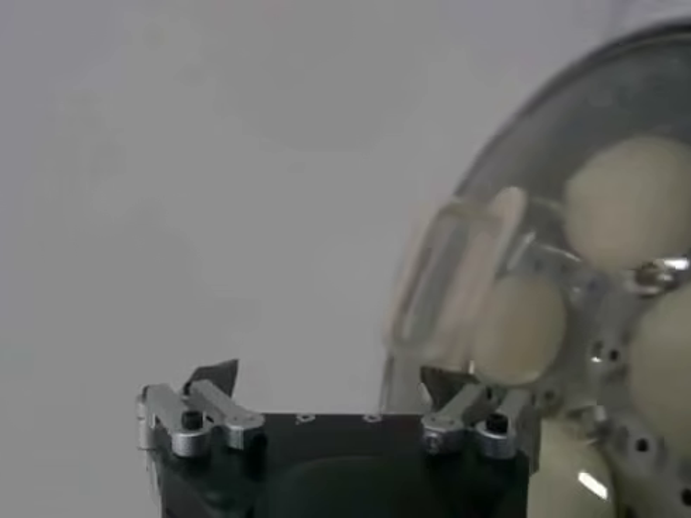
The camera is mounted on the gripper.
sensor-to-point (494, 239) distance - 350 mm
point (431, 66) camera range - 600 mm
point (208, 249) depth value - 549 mm
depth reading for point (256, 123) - 552 mm
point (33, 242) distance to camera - 511 mm
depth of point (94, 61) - 512 mm
